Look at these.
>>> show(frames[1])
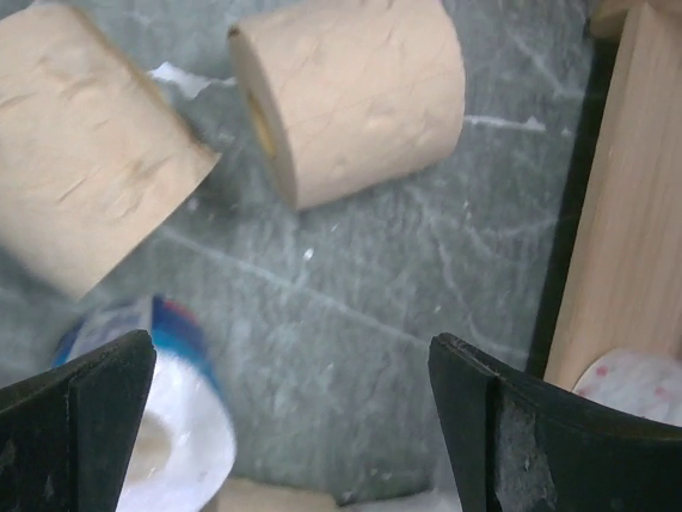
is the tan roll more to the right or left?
left
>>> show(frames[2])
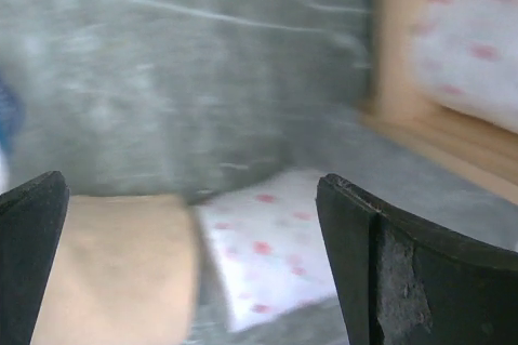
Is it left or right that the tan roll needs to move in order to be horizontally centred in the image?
right
